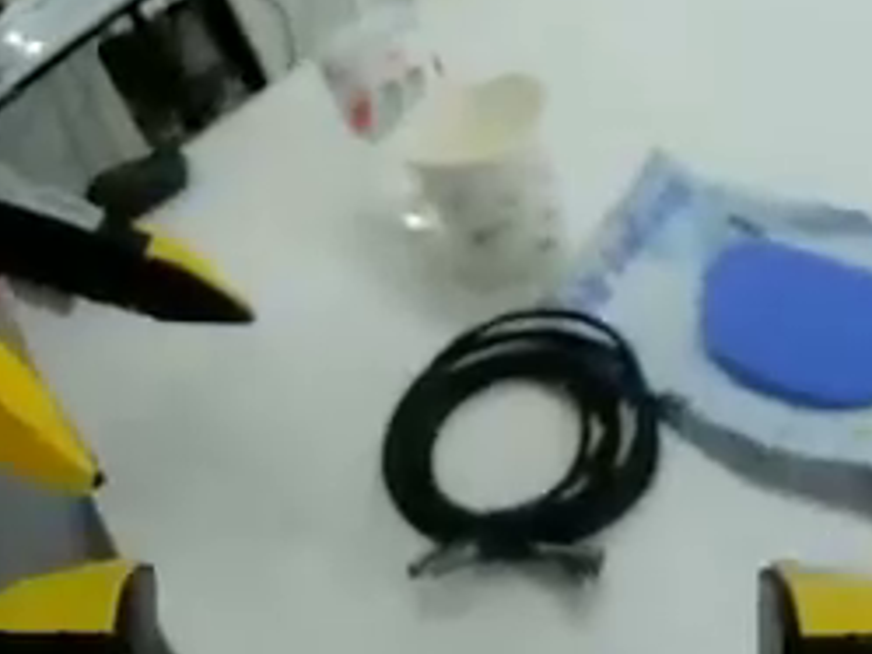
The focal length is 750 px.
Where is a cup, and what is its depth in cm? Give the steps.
Location: (471, 141)
Endpoints: (467, 84), (494, 282)
Apparent span = √((494 - 467)² + (282 - 84)²) = 200 px
Real span ≈ 9.3 cm
Depth = focal length · real span / apparent span = 750 · 9.3 / 200 = 34.9 cm
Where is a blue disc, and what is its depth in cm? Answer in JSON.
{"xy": [821, 333], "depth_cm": 25.4}
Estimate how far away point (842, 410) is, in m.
0.230
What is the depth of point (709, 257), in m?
0.309
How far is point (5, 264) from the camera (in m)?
0.233
